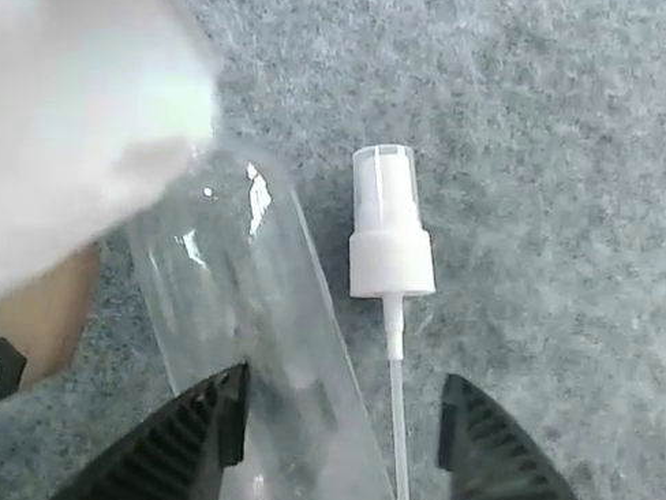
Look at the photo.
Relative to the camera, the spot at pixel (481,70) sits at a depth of 17.3 centimetres.
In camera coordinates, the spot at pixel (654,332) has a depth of 20.1 centimetres.
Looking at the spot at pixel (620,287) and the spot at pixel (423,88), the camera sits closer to the spot at pixel (423,88).
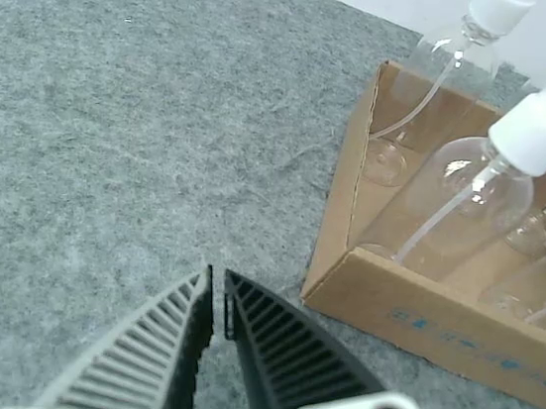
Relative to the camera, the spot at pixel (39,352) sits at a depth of 17.6 centimetres.
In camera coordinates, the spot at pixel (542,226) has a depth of 31.1 centimetres.
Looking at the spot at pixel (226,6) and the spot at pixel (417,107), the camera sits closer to the spot at pixel (417,107).
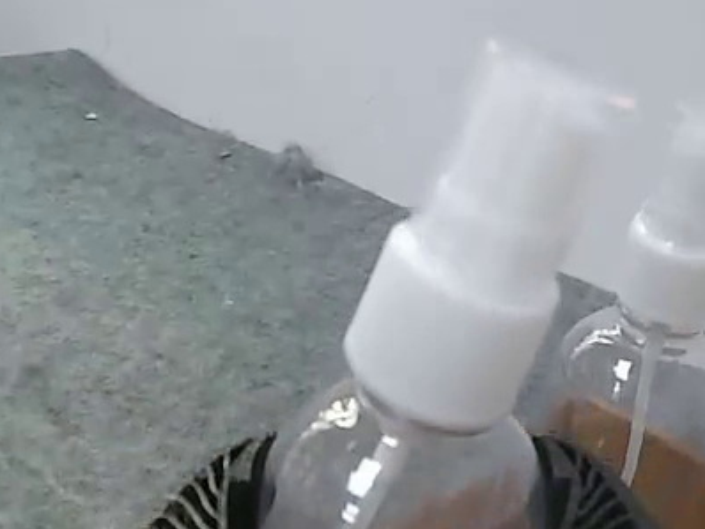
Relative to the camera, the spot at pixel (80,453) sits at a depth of 27.4 centimetres.
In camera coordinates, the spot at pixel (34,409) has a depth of 29.2 centimetres.
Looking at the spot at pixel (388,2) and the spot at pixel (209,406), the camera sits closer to the spot at pixel (209,406).
